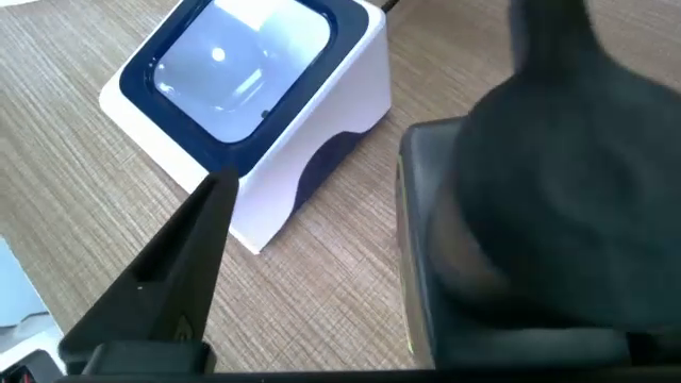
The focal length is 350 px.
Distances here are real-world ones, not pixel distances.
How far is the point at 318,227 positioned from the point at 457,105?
102 millimetres

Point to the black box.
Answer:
[425, 170]

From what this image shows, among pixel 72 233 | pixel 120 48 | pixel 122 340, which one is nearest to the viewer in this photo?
pixel 122 340

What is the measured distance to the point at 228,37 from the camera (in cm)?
15.2

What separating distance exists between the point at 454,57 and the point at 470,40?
0.65 inches

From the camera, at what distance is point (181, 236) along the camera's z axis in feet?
0.300

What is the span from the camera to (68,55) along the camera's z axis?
0.833ft

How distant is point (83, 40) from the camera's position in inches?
10.16

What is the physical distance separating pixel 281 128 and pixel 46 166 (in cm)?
18.5

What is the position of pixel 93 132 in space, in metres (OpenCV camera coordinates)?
(-0.159, -0.038, 0.223)

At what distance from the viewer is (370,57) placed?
0.140m

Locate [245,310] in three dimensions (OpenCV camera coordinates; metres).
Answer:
(-0.046, 0.058, 0.169)

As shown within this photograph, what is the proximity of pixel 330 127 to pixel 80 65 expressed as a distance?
0.218m

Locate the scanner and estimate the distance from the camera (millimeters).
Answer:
[245, 107], 139 millimeters

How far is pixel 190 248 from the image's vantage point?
3.42 inches

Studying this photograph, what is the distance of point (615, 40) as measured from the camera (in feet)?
0.650

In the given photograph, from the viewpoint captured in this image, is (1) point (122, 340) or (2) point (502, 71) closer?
(1) point (122, 340)

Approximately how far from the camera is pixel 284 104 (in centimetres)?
13.5
